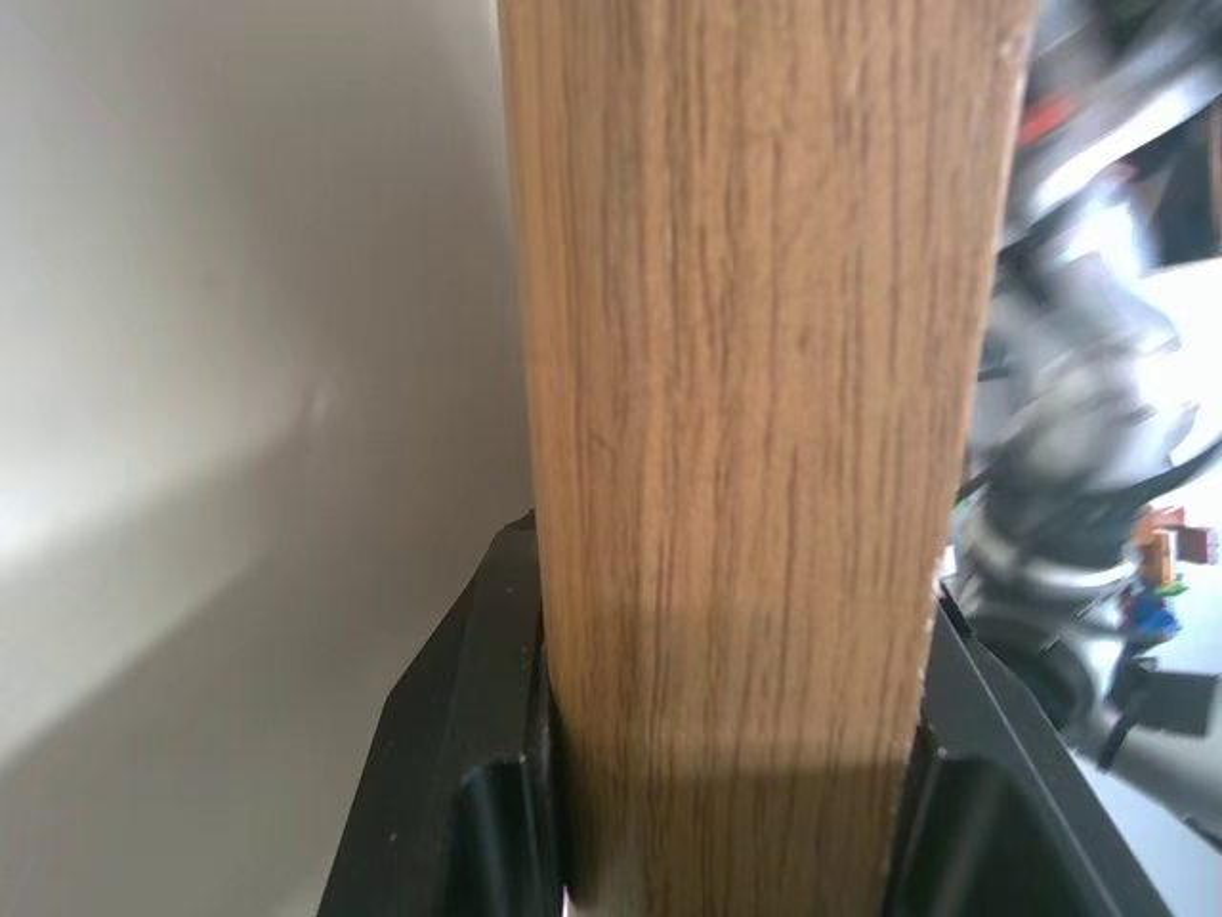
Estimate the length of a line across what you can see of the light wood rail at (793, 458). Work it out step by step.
Real span: about 3.0 cm
Edge pixels: (531, 458), (961, 458)
Apparent span = 961 - 531 = 430 px
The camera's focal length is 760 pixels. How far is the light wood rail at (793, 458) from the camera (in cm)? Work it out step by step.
Depth = focal length * real span / apparent span = 760 * 3.0 / 430 = 5.3 cm
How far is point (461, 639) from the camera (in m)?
0.07
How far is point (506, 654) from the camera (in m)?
0.07
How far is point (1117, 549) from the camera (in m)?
0.28
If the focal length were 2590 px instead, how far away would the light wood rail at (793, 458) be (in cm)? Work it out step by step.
Depth = focal length * real span / apparent span = 2590 * 3.0 / 430 = 18.1 cm
